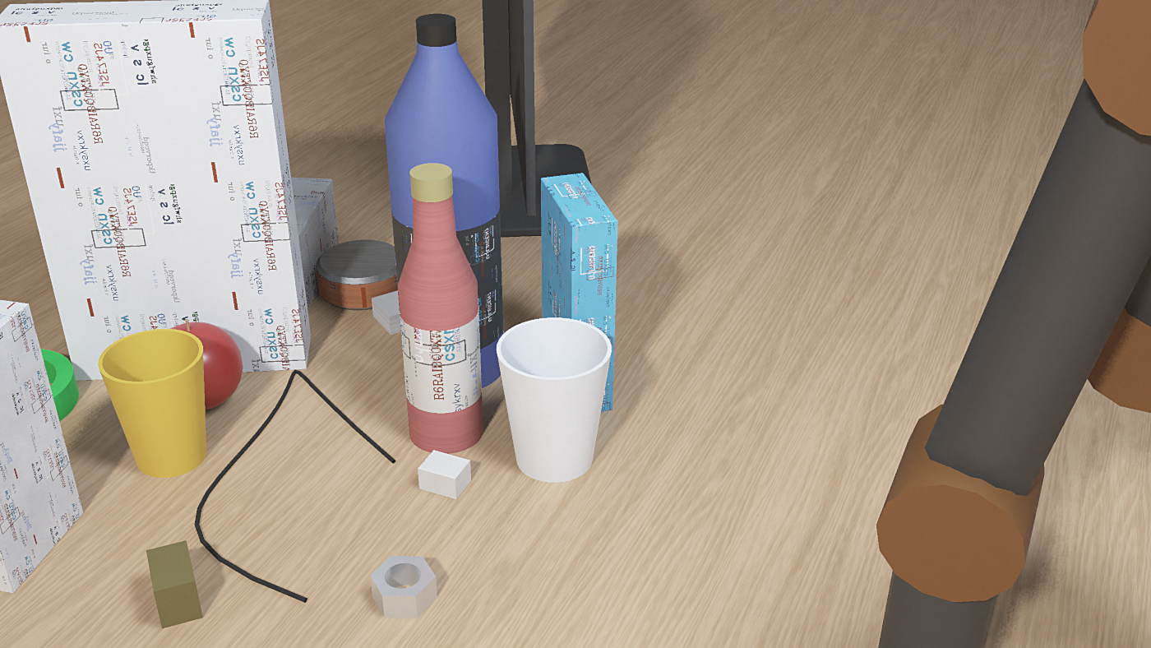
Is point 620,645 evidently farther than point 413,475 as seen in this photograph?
No

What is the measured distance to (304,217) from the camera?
3.805 ft

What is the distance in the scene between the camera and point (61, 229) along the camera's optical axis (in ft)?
3.255

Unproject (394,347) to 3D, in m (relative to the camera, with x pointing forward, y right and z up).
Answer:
(1.116, -0.163, -0.021)

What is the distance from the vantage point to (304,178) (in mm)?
1232

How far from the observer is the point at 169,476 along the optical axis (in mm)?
956

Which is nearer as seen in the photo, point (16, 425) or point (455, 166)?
point (16, 425)

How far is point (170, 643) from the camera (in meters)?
0.810

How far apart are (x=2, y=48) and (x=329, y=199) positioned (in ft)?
1.212

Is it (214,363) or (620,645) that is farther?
(214,363)

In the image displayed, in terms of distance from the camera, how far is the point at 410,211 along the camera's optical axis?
0.971 m

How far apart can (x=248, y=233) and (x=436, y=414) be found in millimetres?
219

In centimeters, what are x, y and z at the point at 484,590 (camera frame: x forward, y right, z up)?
(85.4, -6.3, -18.3)

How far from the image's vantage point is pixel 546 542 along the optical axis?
896 millimetres

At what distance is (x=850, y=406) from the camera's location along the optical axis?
104.3cm

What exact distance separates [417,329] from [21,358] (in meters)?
0.271

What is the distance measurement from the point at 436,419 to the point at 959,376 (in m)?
0.470

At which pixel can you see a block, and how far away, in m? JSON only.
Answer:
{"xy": [173, 584], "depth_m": 0.810}
